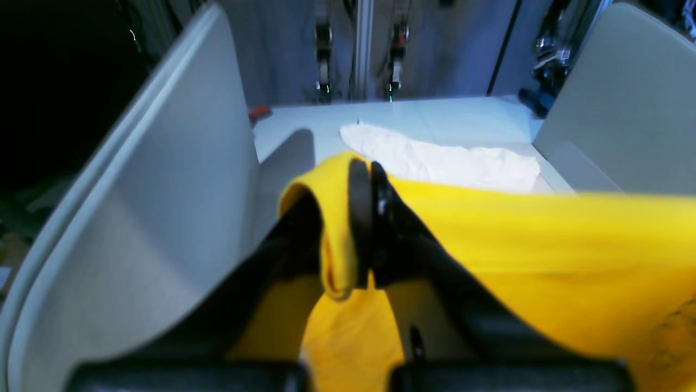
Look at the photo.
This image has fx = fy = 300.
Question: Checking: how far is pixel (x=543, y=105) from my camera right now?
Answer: around 106 cm

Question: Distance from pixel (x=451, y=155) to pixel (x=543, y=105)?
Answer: around 48 cm

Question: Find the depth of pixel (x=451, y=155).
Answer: around 89 cm

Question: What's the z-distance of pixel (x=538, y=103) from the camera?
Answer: around 109 cm

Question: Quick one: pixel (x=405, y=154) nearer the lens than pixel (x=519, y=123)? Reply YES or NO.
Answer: YES

